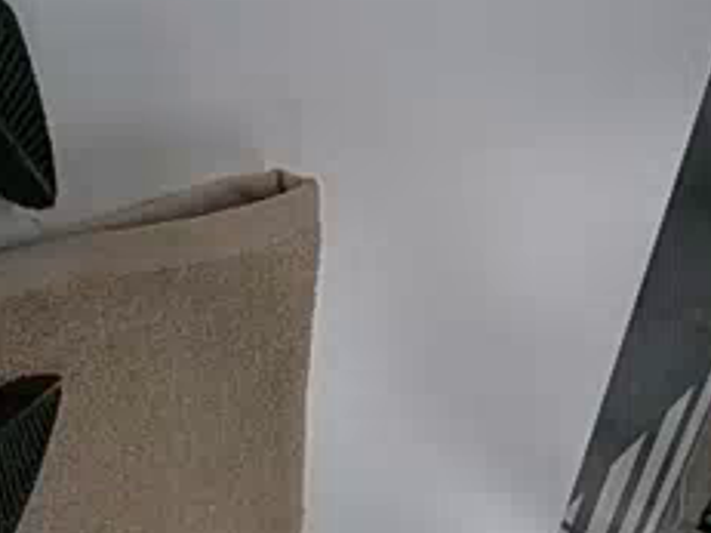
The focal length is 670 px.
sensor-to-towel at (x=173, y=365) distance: 23.6 centimetres
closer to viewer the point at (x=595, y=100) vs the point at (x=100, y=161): the point at (x=100, y=161)
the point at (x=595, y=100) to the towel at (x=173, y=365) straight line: 30.6 centimetres
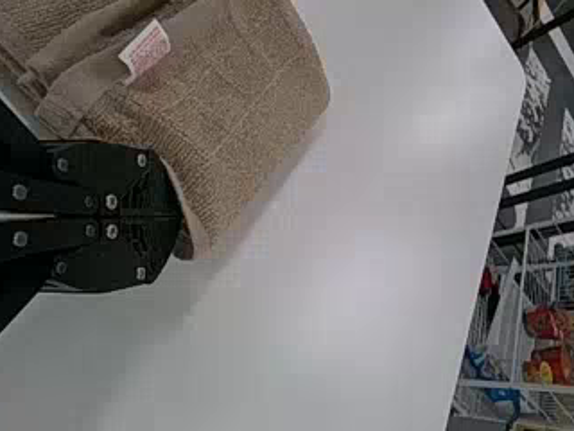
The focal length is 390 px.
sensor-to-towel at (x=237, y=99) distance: 24.5 centimetres
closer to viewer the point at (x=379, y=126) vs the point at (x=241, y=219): the point at (x=241, y=219)
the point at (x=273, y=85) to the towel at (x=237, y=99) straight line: 3.4 centimetres
